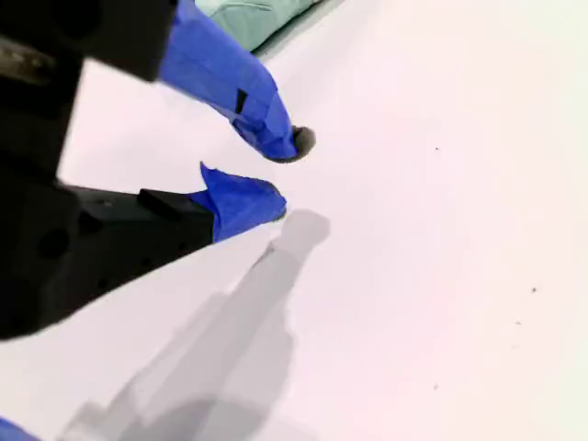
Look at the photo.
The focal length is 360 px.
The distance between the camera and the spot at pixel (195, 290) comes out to 0.15 m.
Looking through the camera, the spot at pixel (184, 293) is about 0.15 m away.
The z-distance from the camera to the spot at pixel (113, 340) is 0.15 m.
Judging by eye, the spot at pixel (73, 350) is 0.15 m from the camera.
